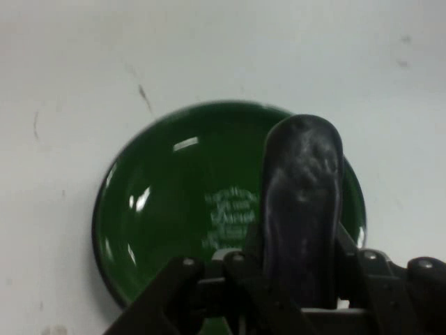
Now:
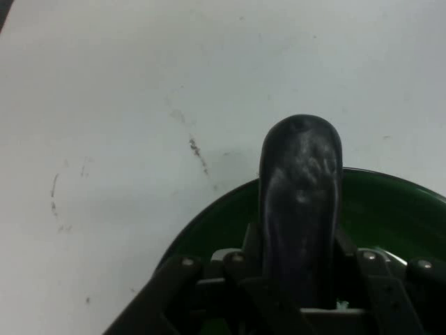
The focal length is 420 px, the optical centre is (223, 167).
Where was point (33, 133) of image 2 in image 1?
[18, 82]
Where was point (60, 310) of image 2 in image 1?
[44, 198]
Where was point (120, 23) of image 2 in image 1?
out of view
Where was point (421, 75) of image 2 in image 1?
[308, 43]
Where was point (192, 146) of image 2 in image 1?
[139, 91]
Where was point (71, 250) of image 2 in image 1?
[50, 161]
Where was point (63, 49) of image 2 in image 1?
[39, 19]
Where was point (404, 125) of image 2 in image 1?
[292, 78]
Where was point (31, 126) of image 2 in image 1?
[16, 77]
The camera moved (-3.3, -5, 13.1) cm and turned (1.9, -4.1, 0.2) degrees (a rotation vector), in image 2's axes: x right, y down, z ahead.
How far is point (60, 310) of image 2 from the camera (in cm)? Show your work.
Same point in image 1: (44, 198)
Lens distortion: small
Corrected for the turn = (44, 198) rotated by (-1.9, 4.1, -0.2) degrees = (78, 212)
Disparity in y = 212 - 310 = -98 px
Pixels from centre = 212 - 167 = 45 px
Depth = (focal length * move down - pixels from centre * move ahead) / disparity = (420 * (-5) - 45 * 13.1) / (-98) = (-2100 - 589.5) / (-98) = -2689.5 / (-98) = 27.4 cm
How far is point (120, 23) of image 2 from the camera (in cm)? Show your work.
Same point in image 1: out of view, so can't triangulate
Depth by eye: about 45.5 cm
